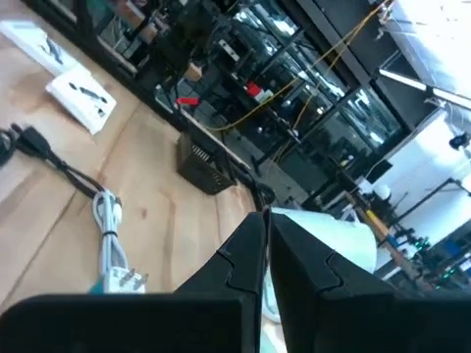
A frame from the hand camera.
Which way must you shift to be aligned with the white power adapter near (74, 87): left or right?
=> Left, as far as I can tell.
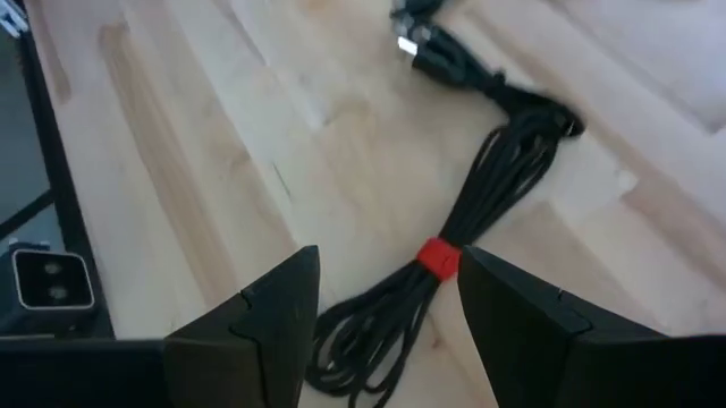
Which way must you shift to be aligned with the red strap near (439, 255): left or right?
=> Right, as far as I can tell.
